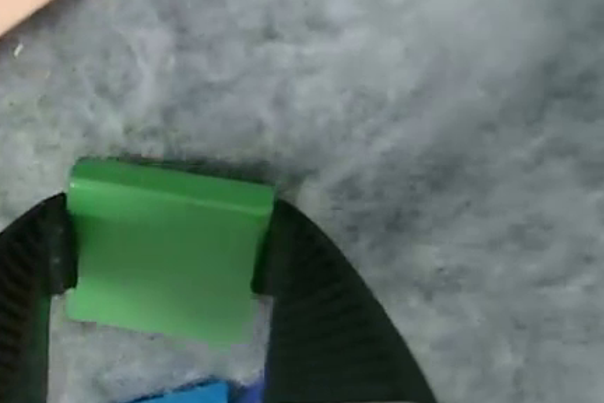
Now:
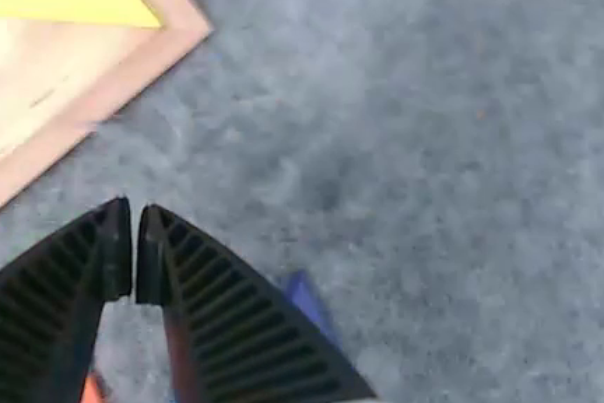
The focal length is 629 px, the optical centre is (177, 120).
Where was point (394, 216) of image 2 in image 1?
[516, 272]
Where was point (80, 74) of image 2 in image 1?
out of view
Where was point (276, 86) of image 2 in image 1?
[354, 21]
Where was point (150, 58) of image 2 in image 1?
out of view
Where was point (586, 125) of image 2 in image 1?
out of view
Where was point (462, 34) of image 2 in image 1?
out of view
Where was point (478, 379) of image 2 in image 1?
out of view
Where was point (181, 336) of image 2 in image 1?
on the gripper
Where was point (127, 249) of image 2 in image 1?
on the gripper
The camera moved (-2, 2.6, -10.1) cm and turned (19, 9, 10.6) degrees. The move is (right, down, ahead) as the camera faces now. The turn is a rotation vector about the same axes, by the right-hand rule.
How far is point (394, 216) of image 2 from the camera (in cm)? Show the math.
In image 1: (516, 272)
Lens distortion: small
Corrected for the turn = (516, 272) rotated by (-19, -9, -10.6) degrees = (473, 434)
Disparity in y = 434 - 216 = 218 px
Pixels from centre = 434 - 120 = 314 px
Depth = (focal length * move down - pixels from centre * move ahead) / disparity = (629 * 2.6 - 314 * (-10.1)) / 218 = (1635.4 - (-3171.4)) / 218 = 4806.8 / 218 = 22.0 cm
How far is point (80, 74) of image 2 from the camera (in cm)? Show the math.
In image 1: out of view, so can't triangulate
Depth ~ 19.6 cm
